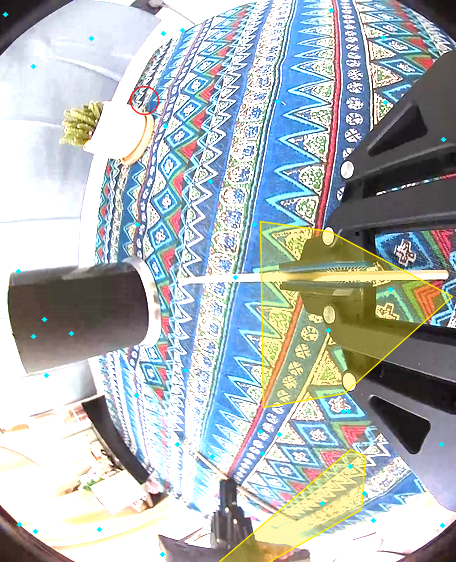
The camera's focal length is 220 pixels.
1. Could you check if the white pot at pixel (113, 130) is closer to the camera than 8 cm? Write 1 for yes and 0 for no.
0
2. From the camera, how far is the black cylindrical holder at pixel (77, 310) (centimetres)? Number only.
16.0
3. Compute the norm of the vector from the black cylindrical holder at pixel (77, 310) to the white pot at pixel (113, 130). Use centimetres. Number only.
20.4
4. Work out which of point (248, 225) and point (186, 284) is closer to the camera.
point (248, 225)
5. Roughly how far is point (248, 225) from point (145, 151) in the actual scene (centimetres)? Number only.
18.9
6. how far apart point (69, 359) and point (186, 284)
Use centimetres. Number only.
14.6
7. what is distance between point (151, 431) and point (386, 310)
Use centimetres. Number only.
41.6
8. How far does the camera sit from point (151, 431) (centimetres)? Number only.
31.3
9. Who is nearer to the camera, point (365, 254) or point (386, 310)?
point (365, 254)
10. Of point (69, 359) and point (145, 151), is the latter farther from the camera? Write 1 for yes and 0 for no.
1
